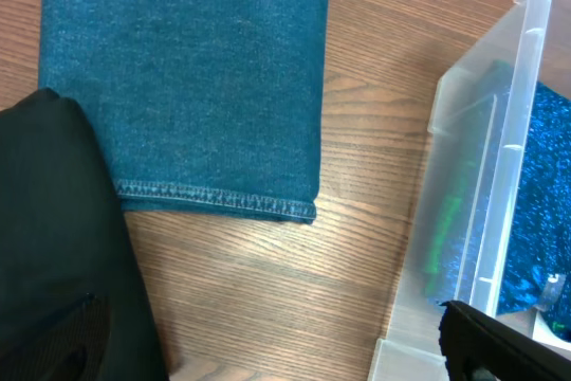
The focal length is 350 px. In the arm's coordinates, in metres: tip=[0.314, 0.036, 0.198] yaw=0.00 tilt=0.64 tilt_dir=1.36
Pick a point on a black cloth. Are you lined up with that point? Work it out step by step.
Black cloth: pixel (34, 248)
Where the gripper would land if it went straight down: (235, 269)
Error right in the picture ≈ -0.134 m
Error up in the picture ≈ 0.016 m
Picture right, in the arm's axes = (cos(yaw), sin(yaw)) = (cos(0.00), sin(0.00)) = (1.000, 0.000)
Picture up, in the arm's axes = (-sin(yaw), cos(yaw)) = (0.000, 1.000)
Move = error right × picture right + error up × picture up = -0.134 × (1.000, 0.000) + 0.016 × (0.000, 1.000) = (-0.134, 0.016) m
New position = tip + move = (0.314, 0.036) + (-0.134, 0.016) = (0.180, 0.052) m
Distance to move = √((-0.134)² + 0.016²) = 0.135 m
Lined up (within 0.02 m)? 0.135 ≥ 0.02, so no
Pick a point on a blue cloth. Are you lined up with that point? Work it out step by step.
Blue cloth: pixel (189, 73)
Where the gripper would land if it went straight down: (235, 269)
Error right in the picture ≈ -0.042 m
Error up in the picture ≈ 0.148 m
Picture right, in the arm's axes = (cos(yaw), sin(yaw)) = (cos(0.00), sin(0.00)) = (1.000, 0.000)
Picture up, in the arm's axes = (-sin(yaw), cos(yaw)) = (0.000, 1.000)
Move = error right × picture right + error up × picture up = -0.042 × (1.000, 0.000) + 0.148 × (0.000, 1.000) = (-0.042, 0.148) m
New position = tip + move = (0.314, 0.036) + (-0.042, 0.148) = (0.272, 0.184) m
Distance to move = √((-0.042)² + 0.148²) = 0.154 m
Lined up (within 0.02 m)? 0.154 ≥ 0.02, so no
